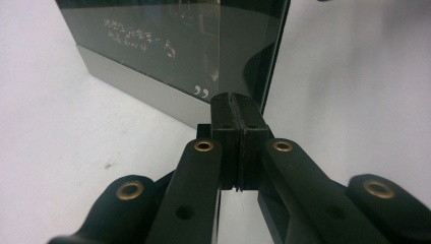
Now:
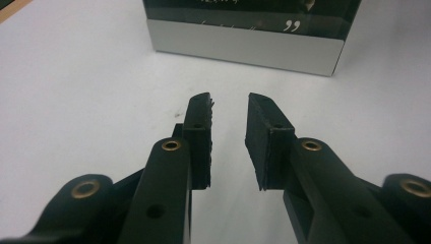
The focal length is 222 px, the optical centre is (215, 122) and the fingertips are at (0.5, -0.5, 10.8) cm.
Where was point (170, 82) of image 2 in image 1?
[101, 125]
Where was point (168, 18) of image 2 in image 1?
[92, 48]
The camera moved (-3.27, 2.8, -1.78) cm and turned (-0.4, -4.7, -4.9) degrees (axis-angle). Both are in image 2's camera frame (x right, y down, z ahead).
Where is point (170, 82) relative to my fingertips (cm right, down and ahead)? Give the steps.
Same point in image 1: (101, 125)
Lens distortion: small
Without the rotation = (101, 125) rotated by (0.4, 4.7, 4.9) degrees = (123, 115)
Shift in x = 123 - 170 = -47 px
Pixels from centre = 123 - 215 = -92 px
Depth = (focal length * move right - pixels from centre * move ahead) / shift = (222 * (-3.27) - (-92) * (-1.78)) / (-47) = (-725.94 - 163.76) / (-47) = -889.7 / (-47) = 18.9 cm
Right of the camera = (x - centre x) * depth / focal length = (170 - 215) * 18.9 / 222 = -3.8 cm
Down from the camera = (y - centre y) * depth / focal length = (82 - 122) * 18.9 / 222 = -3.4 cm
From the fingertips = (right, down, depth) - fingertips = (-3.8, -3.4, 18.9) - (0.5, -0.5, 10.8) = (-4.3, -2.9, 8.1) cm
Is that point where the fingertips would close? no
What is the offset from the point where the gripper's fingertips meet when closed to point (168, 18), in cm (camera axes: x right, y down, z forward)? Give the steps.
Same point in image 1: (92, 48)
Lens distortion: small
Without the rotation = (92, 48) rotated by (0.4, 4.7, 4.9) degrees = (121, 40)
Shift in x = 121 - 168 = -47 px
Pixels from centre = 121 - 215 = -94 px
Depth = (focal length * move right - pixels from centre * move ahead) / shift = (222 * (-3.27) - (-94) * (-1.78)) / (-47) = (-725.94 - 167.32) / (-47) = -893.26 / (-47) = 19.0 cm
Right of the camera = (x - centre x) * depth / focal length = (168 - 215) * 19.0 / 222 = -4.0 cm
Down from the camera = (y - centre y) * depth / focal length = (18 - 122) * 19.0 / 222 = -8.9 cm
From the fingertips = (right, down, depth) - fingertips = (-4.0, -8.9, 19.0) - (0.5, -0.5, 10.8) = (-4.5, -8.4, 8.2) cm
Is that point where the fingertips would close? no
